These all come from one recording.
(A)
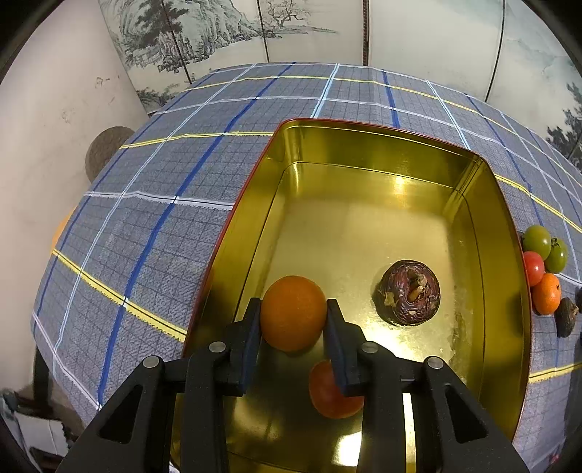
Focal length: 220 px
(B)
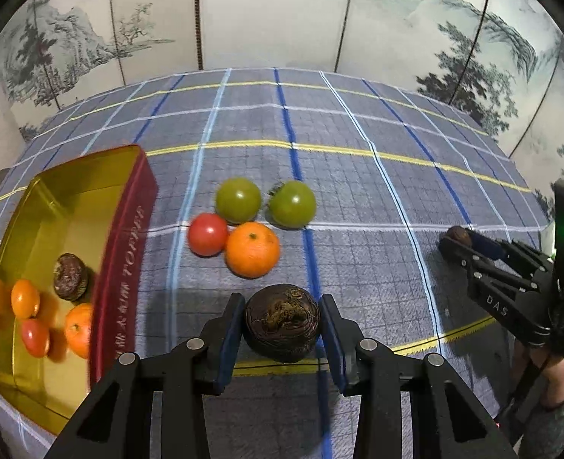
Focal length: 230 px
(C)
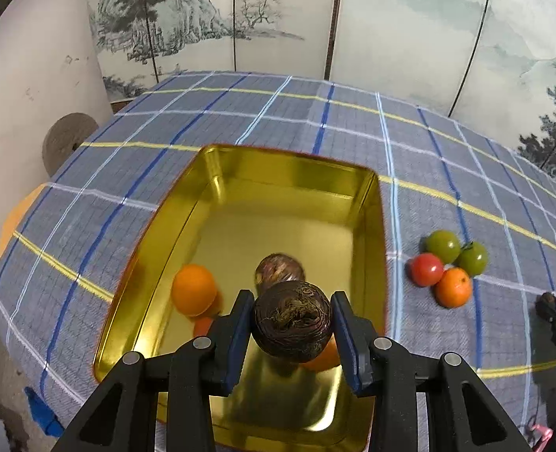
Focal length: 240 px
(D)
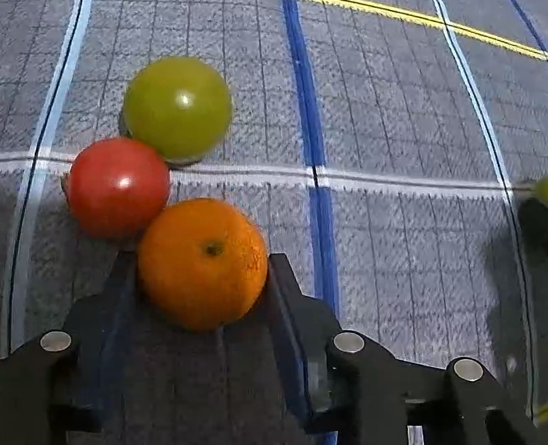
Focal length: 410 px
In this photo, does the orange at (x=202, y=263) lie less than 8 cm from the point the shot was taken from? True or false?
False
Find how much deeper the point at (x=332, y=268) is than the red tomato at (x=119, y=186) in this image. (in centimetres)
3.5 cm
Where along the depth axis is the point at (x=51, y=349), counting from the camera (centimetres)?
7.1 cm
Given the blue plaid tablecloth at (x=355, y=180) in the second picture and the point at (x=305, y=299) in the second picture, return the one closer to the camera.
The point at (x=305, y=299) in the second picture
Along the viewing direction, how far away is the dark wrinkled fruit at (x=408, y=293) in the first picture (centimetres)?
10.8 cm
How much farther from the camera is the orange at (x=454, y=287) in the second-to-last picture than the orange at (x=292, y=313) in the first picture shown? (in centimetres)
6.4 cm
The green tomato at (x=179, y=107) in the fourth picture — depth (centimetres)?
11.7 cm
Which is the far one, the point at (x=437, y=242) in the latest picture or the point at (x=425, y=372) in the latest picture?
The point at (x=437, y=242) in the latest picture
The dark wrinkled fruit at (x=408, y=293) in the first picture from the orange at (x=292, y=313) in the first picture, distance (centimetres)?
6.3 cm
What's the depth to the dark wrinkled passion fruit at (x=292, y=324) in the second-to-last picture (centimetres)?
9.4 cm
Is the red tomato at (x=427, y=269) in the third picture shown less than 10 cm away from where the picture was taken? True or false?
False
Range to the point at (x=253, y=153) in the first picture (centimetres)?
21.5 cm
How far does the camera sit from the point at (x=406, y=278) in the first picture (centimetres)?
11.1 cm
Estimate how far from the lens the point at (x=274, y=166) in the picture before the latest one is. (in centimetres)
24.1 cm
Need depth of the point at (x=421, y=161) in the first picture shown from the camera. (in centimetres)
15.7 cm
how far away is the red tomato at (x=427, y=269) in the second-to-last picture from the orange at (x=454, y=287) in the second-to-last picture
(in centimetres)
3.1 cm
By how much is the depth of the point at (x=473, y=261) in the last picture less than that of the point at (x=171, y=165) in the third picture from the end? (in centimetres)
6.4 cm
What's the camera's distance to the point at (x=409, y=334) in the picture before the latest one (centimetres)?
16.6 cm
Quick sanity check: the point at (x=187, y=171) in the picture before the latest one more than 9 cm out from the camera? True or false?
True
